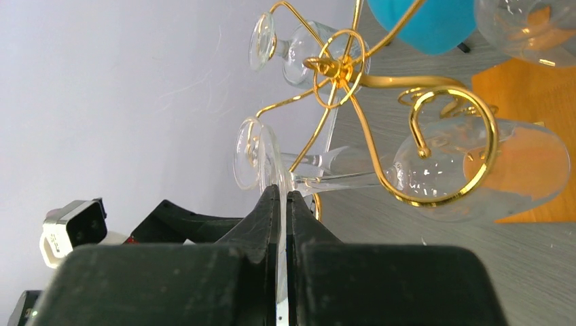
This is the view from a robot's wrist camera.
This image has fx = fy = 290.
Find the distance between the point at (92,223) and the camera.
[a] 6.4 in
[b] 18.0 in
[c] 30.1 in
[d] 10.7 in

d

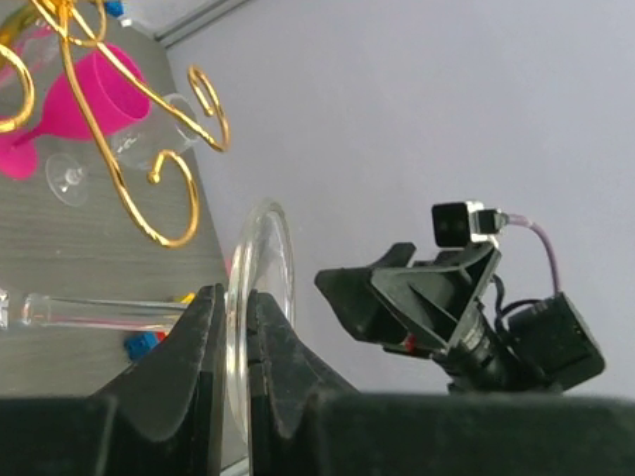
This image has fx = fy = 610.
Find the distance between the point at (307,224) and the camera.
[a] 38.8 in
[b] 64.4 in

a

